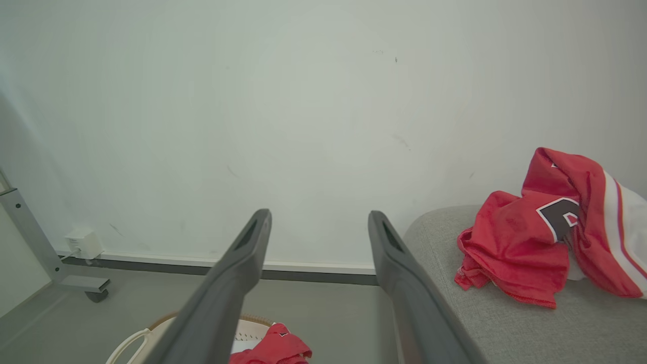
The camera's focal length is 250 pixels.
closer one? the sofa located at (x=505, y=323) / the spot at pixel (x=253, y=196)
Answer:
sofa located at (x=505, y=323)
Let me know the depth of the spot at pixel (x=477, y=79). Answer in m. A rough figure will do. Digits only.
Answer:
0.47
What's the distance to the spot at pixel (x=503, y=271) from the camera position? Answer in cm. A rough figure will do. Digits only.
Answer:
26
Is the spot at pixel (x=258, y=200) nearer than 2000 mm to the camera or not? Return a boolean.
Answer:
True
